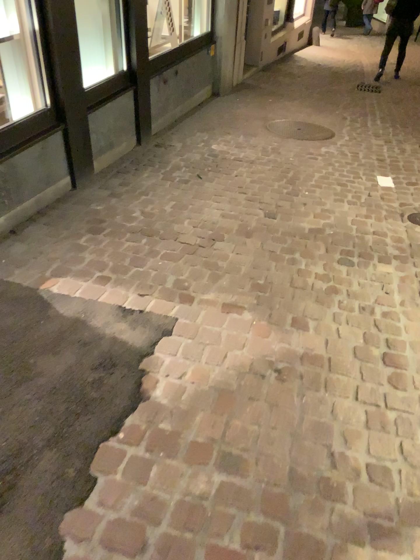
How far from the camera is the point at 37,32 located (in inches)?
101

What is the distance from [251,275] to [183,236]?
0.52 metres

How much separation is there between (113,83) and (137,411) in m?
2.64

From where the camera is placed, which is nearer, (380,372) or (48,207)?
(380,372)

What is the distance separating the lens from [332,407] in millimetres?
1621

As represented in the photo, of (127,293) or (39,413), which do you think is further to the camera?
(127,293)

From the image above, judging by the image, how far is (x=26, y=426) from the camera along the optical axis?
4.80ft

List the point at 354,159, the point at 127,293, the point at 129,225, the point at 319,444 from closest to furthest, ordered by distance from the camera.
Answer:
the point at 319,444 → the point at 127,293 → the point at 129,225 → the point at 354,159

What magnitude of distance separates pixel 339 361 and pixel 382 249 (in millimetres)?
1089

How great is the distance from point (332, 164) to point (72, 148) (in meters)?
2.14

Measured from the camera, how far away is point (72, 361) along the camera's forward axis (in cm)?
172

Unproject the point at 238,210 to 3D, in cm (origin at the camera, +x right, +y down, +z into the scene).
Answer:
(19, -41, 297)

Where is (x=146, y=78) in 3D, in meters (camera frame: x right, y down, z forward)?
(-0.51, -1.59, 3.78)

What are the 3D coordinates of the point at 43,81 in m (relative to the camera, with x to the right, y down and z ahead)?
(-0.96, -1.12, 2.68)

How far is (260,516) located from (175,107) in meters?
4.12

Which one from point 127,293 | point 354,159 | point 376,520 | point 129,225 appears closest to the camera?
point 376,520

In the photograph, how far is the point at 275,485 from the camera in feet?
4.40

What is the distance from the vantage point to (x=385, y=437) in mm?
1522

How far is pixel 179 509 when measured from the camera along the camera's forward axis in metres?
1.26

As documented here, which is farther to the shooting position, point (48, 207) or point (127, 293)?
point (48, 207)

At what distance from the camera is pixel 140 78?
11.9 feet

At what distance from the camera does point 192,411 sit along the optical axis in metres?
1.56

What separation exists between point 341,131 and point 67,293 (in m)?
3.70
